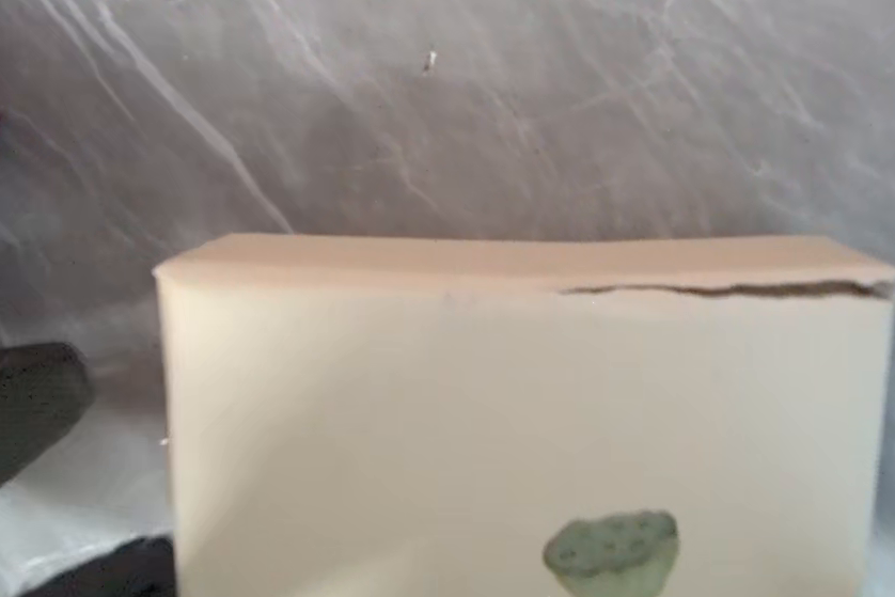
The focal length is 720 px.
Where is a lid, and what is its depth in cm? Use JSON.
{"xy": [402, 436], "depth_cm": 8.6}
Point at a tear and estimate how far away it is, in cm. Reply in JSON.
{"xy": [737, 291], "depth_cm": 8.4}
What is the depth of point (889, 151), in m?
0.12
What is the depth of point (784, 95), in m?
0.12
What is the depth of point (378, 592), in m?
0.09
